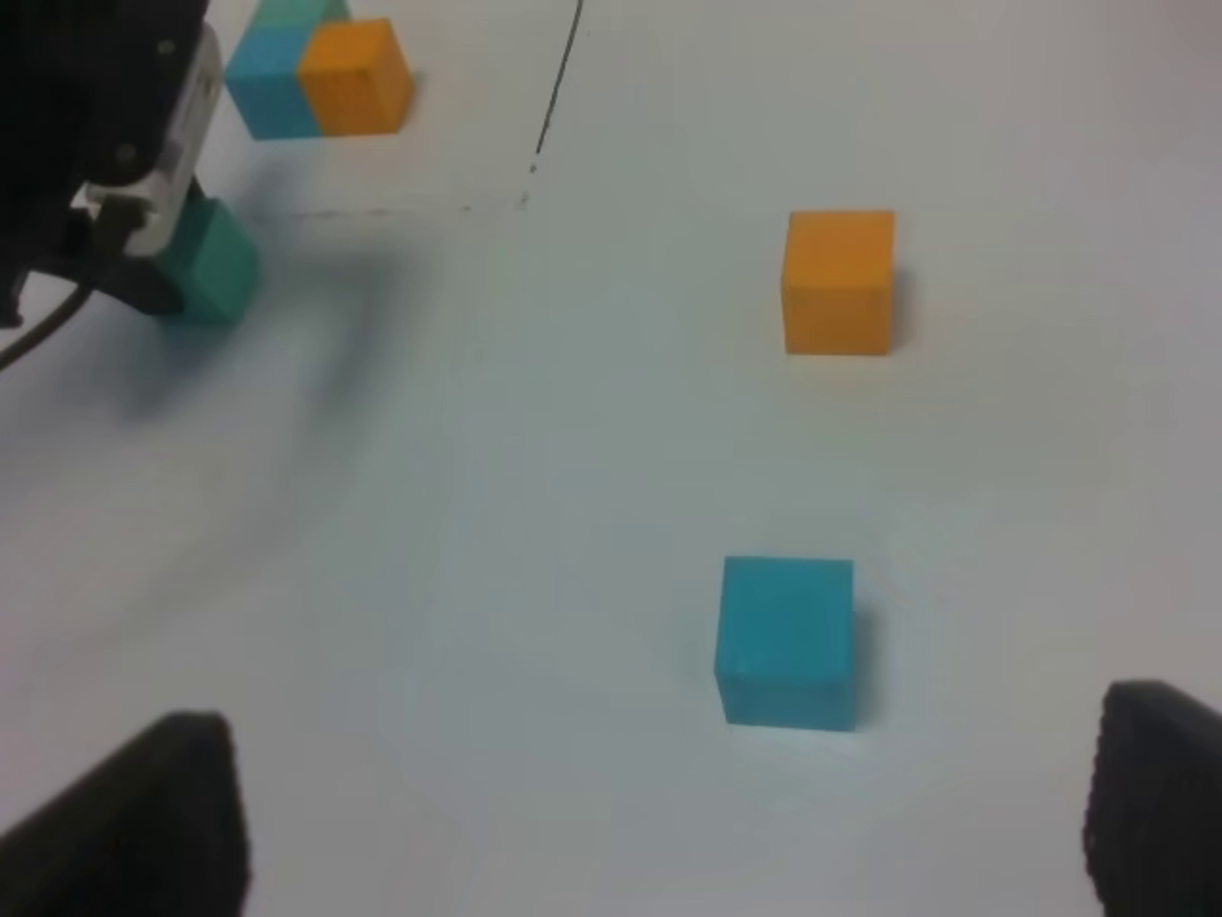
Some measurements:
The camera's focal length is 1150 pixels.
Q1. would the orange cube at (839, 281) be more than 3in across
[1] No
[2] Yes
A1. 1

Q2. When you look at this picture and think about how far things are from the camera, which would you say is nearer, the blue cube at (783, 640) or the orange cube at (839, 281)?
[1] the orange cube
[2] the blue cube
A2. 2

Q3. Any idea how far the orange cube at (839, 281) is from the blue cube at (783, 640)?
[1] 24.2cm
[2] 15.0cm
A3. 2

